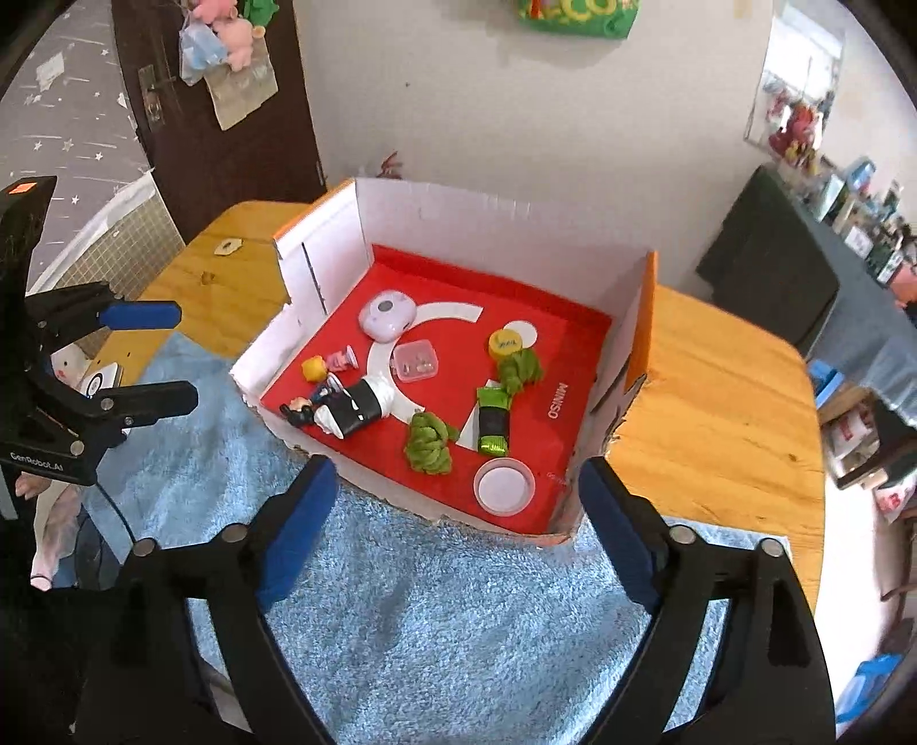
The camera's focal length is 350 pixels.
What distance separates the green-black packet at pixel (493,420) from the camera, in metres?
0.248
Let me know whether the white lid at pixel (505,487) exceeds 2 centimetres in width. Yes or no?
yes
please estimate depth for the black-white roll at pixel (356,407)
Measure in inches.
9.8
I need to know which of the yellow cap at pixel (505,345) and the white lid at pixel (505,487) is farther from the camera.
yellow cap
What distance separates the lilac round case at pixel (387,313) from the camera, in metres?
0.302
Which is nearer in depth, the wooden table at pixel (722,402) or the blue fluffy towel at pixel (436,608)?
blue fluffy towel
